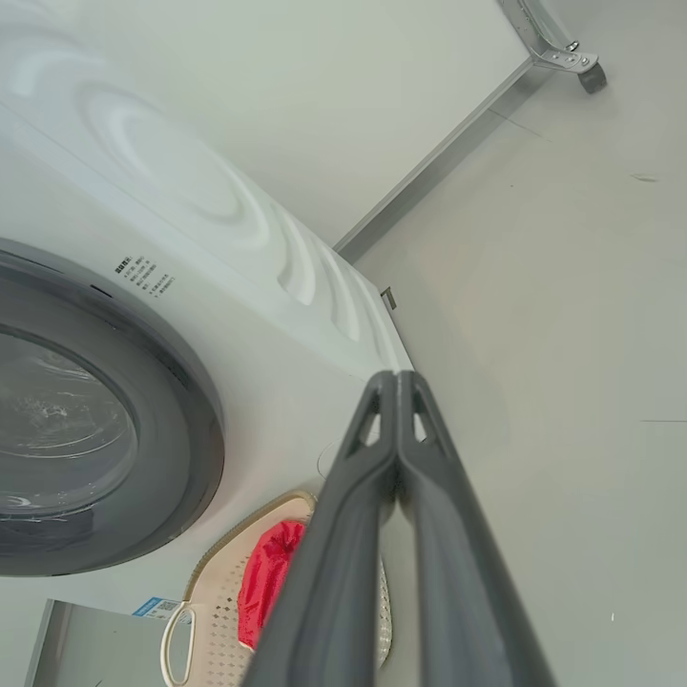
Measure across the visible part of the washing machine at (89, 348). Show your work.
Real size ≈ 73.1 cm
Endpoints: (89, 50), (89, 605)
Size in the image = 605 - 50 = 555 px
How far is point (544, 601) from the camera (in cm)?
42.1
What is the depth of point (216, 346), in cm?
45.6
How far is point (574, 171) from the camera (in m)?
0.685
